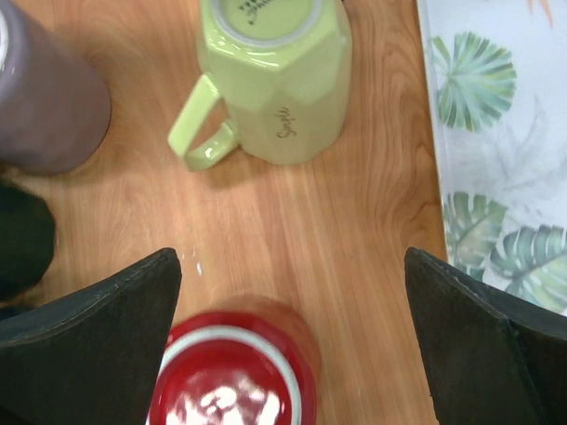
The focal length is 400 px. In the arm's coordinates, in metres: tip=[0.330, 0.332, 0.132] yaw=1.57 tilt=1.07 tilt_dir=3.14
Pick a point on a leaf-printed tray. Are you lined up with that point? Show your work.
Leaf-printed tray: pixel (560, 85)
Where the gripper would land if lowered vertically: (286, 273)
Gap right in the image ≈ 0.184 m
Gap up in the image ≈ 0.124 m
Image right, in the arm's axes = (cos(yaw), sin(yaw)) = (cos(1.57), sin(1.57)) = (0.001, 1.000)
Image up, in the arm's axes = (-sin(yaw), cos(yaw)) = (-1.000, 0.001)
Move = gap right × image right + gap up × image up = 0.184 × (0.001, 1.000) + 0.124 × (-1.000, 0.001) = (-0.124, 0.184) m
Target = tip + move = (0.330, 0.332) + (-0.124, 0.184) = (0.206, 0.516) m
Distance to move = √((-0.124)² + 0.184²) = 0.222 m
Lined up (within 0.02 m)? 0.222 ≥ 0.02, so no
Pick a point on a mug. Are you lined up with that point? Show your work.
Mug: pixel (4, 91)
Where the gripper would land if lowered vertically: (286, 273)
Gap right in the image ≈ -0.141 m
Gap up in the image ≈ 0.088 m
Image right, in the arm's axes = (cos(yaw), sin(yaw)) = (cos(1.57), sin(1.57)) = (0.001, 1.000)
Image up, in the arm's axes = (-sin(yaw), cos(yaw)) = (-1.000, 0.001)
Move = gap right × image right + gap up × image up = -0.141 × (0.001, 1.000) + 0.088 × (-1.000, 0.001) = (-0.088, -0.141) m
Target = tip + move = (0.330, 0.332) + (-0.088, -0.141) = (0.242, 0.191) m
Distance to move = √((-0.088)² + (-0.141)²) = 0.166 m
Lined up (within 0.02 m)? 0.166 ≥ 0.02, so no
